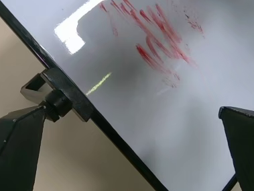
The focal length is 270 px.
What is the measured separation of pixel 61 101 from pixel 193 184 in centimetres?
8.2

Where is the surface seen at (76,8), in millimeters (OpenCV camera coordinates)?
(-26, -44, 131)

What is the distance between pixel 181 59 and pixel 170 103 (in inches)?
1.03

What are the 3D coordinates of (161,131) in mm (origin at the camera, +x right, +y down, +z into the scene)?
(18, 19, 142)

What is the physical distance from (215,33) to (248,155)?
0.305 ft

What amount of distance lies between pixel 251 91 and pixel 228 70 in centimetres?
2.0

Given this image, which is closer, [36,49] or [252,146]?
[252,146]

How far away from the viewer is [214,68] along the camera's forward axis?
0.516 feet

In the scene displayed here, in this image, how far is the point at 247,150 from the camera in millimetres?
88

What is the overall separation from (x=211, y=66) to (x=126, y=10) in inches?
2.34

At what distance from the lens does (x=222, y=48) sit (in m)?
0.161

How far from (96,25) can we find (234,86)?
0.295ft

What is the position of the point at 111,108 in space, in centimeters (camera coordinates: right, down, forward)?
(-0.8, 0.7, 13.3)

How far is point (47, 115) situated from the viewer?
0.121 metres

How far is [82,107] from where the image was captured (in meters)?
0.126

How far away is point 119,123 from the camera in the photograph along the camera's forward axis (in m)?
0.134

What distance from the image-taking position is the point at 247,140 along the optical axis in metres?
0.088

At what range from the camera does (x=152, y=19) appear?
0.480 ft

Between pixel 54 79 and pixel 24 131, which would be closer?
pixel 24 131

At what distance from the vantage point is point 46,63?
0.123 m

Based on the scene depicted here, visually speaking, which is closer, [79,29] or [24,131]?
[24,131]
